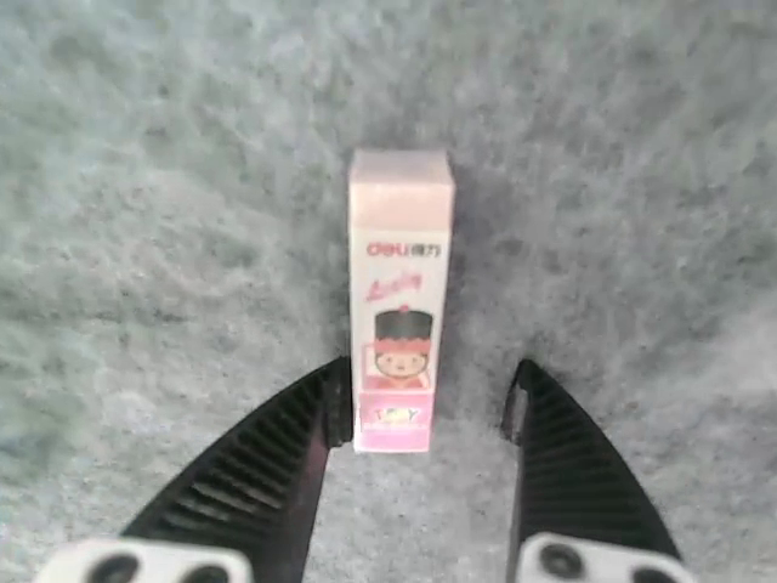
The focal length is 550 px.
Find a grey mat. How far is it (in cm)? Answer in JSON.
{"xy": [146, 181], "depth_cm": 9.9}
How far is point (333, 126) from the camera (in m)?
0.092
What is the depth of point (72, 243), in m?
0.106
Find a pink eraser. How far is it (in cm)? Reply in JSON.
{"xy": [401, 293], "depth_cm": 8.9}
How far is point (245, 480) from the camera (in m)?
0.091
